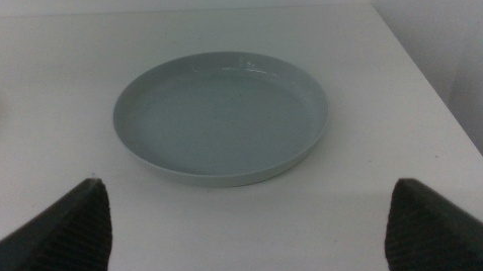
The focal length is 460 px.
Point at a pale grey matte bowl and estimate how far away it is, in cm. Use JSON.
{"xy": [221, 113], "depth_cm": 41.0}
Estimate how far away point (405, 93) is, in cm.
43.7
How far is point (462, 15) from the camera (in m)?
0.64
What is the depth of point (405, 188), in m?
0.11
